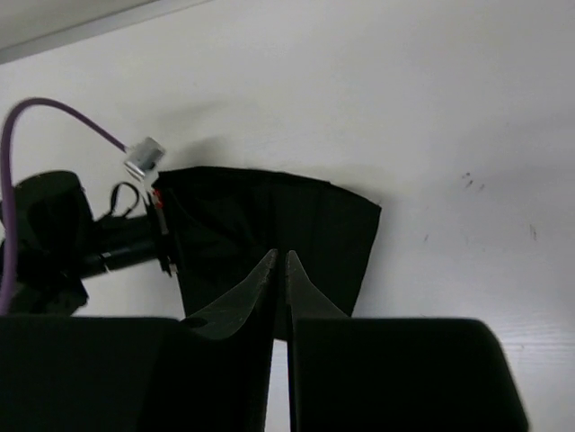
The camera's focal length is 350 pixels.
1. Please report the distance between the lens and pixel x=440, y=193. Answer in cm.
About 42.6 cm
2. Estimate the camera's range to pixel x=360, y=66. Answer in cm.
About 43.6 cm
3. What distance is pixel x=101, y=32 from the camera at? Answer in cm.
About 50.9 cm
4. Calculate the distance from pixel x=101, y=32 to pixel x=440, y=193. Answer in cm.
About 52.6 cm
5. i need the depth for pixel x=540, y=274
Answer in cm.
About 40.8 cm
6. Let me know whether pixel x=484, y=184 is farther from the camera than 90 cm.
Nope
